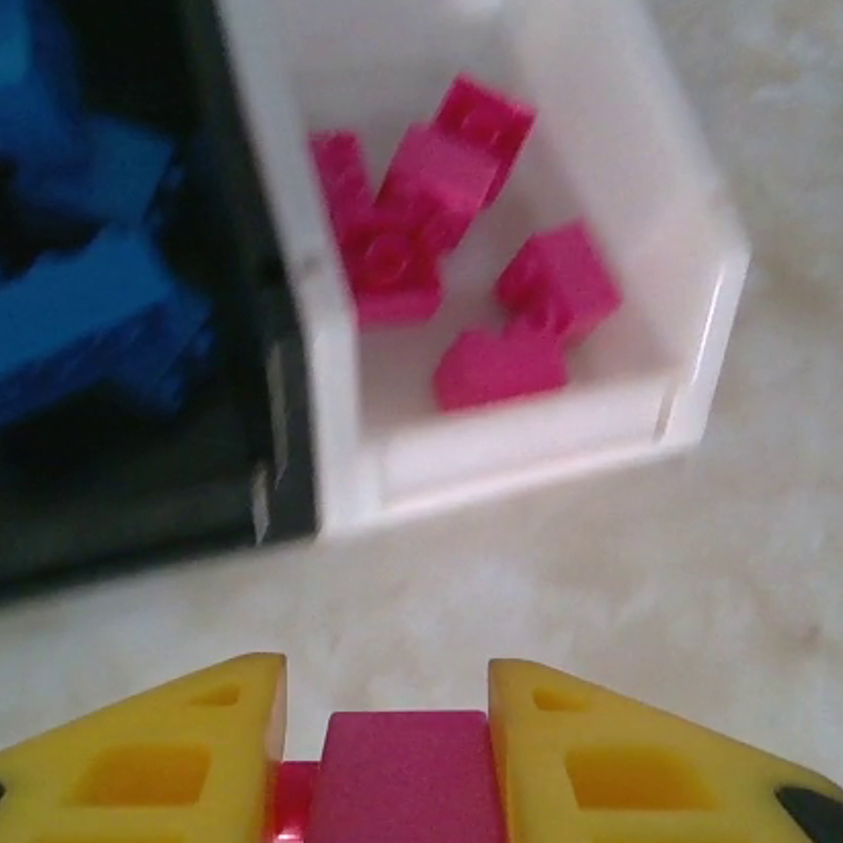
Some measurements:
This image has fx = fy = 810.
Q: If my eyes are on the blue lego at [13, 46] and I'm where the camera is, should I glance left or right to spot the pink brick at [405, 809]?
A: right
Q: Advising a photographer using on-camera flash on two matching objects: which risks being overexposed, the pink lego at [560, 288] or the pink brick at [405, 809]?
A: the pink brick
Q: If the camera photo were rotated 180 degrees, which side of the blue lego at [13, 46] would the pink lego at [560, 288] appear on: right or left?
A: left
Q: To stretch a string straight from the camera to one object, which needs the longer string, the pink brick at [405, 809] or the pink lego at [560, 288]?
A: the pink lego
Q: Seen from the camera, does reaching the pink brick at [405, 809] from its left put the hand between the pink lego at [560, 288] and the pink brick at [405, 809]?
A: no
Q: To crop the pink brick at [405, 809] out of the photo while keeping the blue lego at [13, 46], which edge should you trim from: bottom or top?
A: bottom
